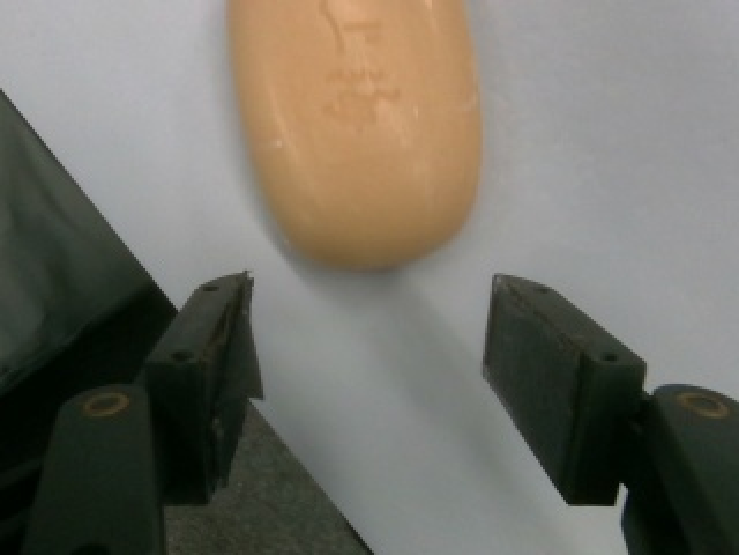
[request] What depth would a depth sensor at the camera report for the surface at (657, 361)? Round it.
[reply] about 16 cm
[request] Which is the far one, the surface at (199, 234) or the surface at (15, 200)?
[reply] the surface at (15, 200)
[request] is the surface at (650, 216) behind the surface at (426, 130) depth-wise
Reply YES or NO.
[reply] YES
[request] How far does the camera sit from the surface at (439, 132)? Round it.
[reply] about 12 cm
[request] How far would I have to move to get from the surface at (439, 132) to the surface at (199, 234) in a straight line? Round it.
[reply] about 8 cm
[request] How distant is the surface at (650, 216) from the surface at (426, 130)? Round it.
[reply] about 8 cm
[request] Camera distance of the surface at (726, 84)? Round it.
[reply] about 15 cm
